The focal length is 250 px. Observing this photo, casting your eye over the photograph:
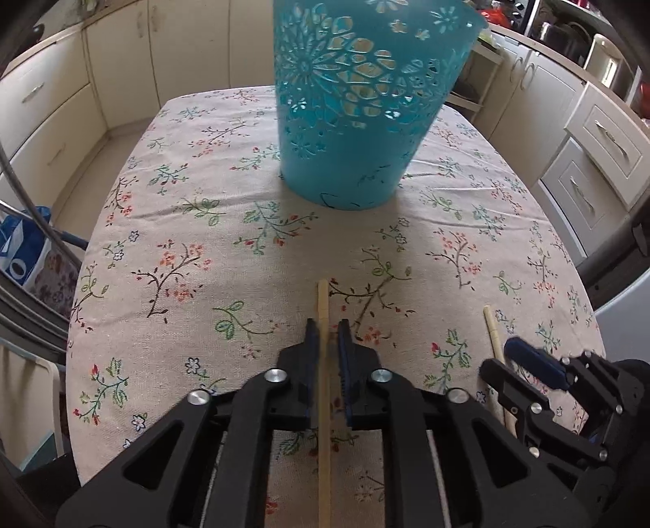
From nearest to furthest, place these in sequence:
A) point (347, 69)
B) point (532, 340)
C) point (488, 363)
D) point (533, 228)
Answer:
1. point (347, 69)
2. point (488, 363)
3. point (532, 340)
4. point (533, 228)

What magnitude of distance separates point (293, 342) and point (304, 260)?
52 mm

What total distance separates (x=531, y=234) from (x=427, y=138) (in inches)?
6.93

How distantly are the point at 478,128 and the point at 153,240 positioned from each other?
127.4 cm

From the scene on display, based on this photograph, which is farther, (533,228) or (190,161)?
(533,228)

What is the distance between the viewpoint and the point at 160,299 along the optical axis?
0.12 meters

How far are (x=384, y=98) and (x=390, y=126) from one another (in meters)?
0.02

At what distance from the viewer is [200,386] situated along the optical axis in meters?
0.10

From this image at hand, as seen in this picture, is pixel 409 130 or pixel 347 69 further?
pixel 409 130

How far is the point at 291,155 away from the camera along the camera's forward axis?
16.0 centimetres

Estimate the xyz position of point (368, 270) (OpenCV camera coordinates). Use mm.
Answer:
(29, 4, 157)

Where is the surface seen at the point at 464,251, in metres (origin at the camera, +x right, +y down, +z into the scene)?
(0.114, -0.010, 0.180)

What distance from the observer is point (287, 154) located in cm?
16.3

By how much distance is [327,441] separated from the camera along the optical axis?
0.327ft

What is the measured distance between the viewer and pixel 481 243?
188 millimetres

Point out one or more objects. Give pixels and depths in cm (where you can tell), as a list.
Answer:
- blue bag [20, 252]
- teal cut-out basket [358, 102]: 10.6 cm

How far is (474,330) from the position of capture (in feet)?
0.47

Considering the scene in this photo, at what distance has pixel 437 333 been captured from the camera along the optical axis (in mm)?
139
